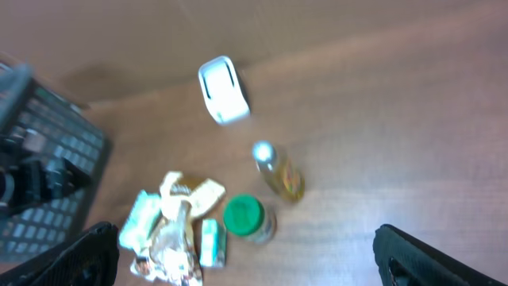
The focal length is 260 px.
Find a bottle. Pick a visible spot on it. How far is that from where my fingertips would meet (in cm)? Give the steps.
Where the fingertips would meet: pixel (251, 236), depth ≈ 9.5 cm
Bottle: pixel (282, 177), depth ≈ 39.1 cm
Forward = object depth − fingertip depth = 39.1 − 9.5 = 29.6 cm
Right of the fingertips ≈ 4.7 cm
Down from the fingertips ≈ 1.9 cm
Distance = √(forward² + right² + down²) = √(29.6² + 4.7² + 1.9²) = 30.0 cm
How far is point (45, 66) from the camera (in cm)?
78.7
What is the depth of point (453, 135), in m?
0.416
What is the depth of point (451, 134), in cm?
41.9
